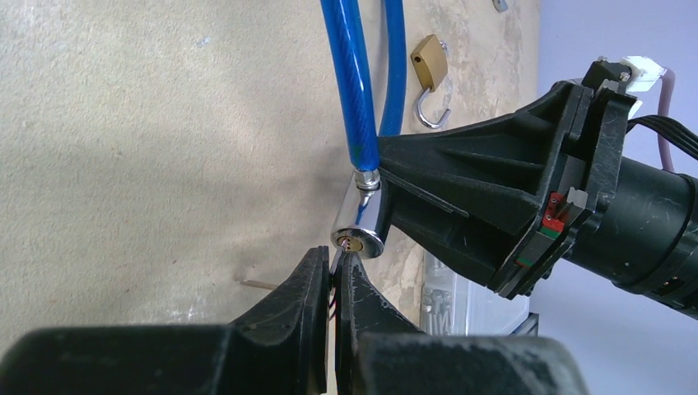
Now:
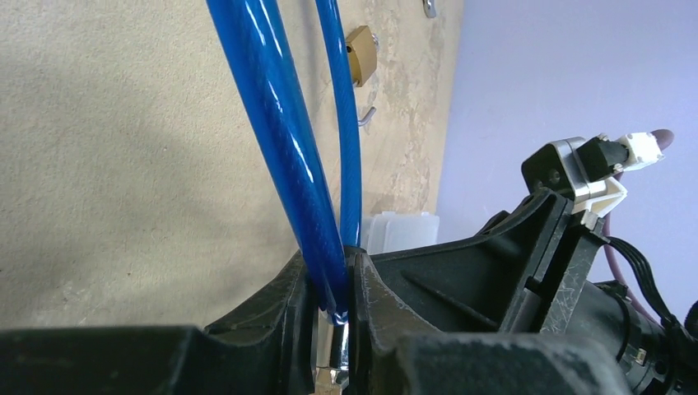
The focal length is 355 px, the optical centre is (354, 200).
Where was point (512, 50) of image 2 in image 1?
[604, 24]
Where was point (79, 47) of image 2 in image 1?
[211, 97]
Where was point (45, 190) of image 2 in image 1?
[196, 203]
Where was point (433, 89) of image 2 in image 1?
[514, 82]
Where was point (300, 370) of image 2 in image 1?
on the gripper
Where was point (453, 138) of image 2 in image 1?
hidden
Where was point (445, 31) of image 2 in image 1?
[521, 21]
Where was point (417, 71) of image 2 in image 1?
[493, 67]
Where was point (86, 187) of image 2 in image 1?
[221, 199]
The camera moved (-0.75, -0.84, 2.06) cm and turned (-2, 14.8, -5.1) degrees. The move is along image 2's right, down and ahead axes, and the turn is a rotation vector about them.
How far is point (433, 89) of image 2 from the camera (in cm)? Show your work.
In image 1: (514, 82)
Lens distortion: small
Without the rotation = (514, 82) rotated by (2, -14.8, 5.1) degrees = (424, 88)
Shift in x = 424 - 433 = -9 px, too small to triangulate
Depth by eye ≈ 51.6 cm
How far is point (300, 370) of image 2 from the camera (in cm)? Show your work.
In image 1: it moves with the camera, so can't triangulate
Depth by eye ≈ 8.5 cm
